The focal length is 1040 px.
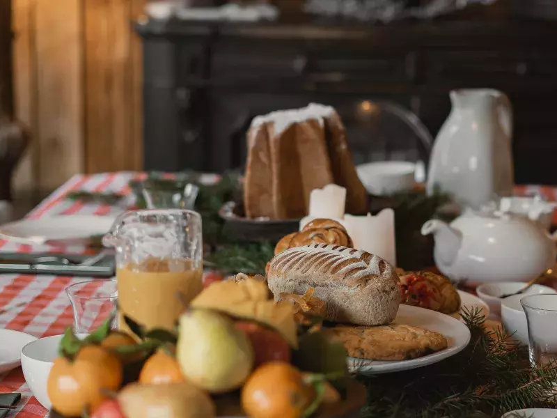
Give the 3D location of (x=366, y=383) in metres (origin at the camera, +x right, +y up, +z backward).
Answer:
(0.08, -0.16, -0.97)

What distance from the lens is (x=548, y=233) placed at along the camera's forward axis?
1716mm

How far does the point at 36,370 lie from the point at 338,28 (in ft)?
8.20

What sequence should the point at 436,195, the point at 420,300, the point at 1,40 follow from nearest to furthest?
1. the point at 420,300
2. the point at 436,195
3. the point at 1,40

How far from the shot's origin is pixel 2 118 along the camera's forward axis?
10.8 feet

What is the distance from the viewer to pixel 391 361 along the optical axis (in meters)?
0.96

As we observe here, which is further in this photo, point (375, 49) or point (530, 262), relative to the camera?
point (375, 49)

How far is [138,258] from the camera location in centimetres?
96

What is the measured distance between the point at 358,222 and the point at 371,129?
77.7 inches

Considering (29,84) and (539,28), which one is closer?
(539,28)

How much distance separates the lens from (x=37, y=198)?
154 inches

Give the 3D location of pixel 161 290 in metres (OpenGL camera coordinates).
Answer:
(-0.10, -0.07, -0.91)

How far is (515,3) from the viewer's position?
3.46m

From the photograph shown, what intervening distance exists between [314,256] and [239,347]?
1.29 ft

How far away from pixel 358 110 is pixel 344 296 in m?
1.73

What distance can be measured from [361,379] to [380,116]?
2504 millimetres

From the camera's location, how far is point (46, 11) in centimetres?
388

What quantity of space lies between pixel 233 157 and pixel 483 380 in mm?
2604

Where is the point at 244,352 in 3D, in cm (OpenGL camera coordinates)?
(-2, -10, -71)

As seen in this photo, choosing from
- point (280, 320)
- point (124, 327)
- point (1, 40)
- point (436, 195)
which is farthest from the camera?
point (1, 40)

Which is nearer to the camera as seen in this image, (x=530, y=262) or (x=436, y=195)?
(x=530, y=262)

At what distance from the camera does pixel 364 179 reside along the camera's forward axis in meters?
2.22

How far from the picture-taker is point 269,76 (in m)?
3.45
